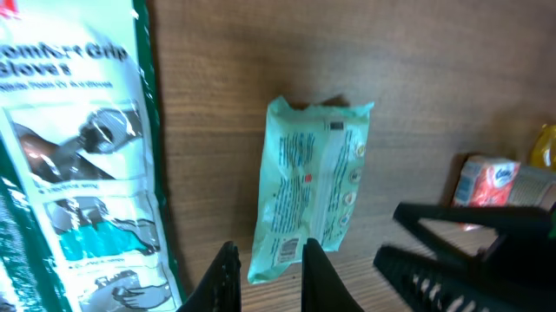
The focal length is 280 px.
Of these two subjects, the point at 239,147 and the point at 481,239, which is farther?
the point at 481,239

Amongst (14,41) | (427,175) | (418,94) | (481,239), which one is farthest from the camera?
(481,239)

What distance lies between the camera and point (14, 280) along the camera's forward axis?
0.143m

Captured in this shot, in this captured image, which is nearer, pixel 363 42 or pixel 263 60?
pixel 263 60

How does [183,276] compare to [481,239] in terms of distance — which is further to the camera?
[481,239]

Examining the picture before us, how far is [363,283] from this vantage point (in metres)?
0.286

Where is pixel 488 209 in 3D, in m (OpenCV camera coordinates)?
(0.127, 0.032, 0.169)

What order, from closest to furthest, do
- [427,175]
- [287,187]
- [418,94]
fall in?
[287,187], [418,94], [427,175]

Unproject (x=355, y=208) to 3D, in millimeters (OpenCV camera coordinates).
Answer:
(67, 45, 243)

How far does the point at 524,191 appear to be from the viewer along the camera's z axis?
1.006ft

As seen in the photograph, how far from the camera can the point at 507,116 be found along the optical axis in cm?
29.2

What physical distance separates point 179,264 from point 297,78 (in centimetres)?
14.7

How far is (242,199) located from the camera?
19.4cm

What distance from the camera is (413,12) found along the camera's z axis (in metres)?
0.200

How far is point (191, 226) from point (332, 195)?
0.318 ft

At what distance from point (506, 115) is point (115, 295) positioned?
378 millimetres

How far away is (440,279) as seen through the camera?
0.434 ft

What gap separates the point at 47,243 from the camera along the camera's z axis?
14.3 cm

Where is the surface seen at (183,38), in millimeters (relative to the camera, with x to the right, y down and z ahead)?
(-49, -62, 147)

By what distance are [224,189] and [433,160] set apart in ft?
0.657

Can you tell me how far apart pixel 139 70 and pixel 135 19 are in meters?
0.023

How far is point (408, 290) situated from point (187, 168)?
141mm

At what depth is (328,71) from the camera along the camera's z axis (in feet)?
0.618
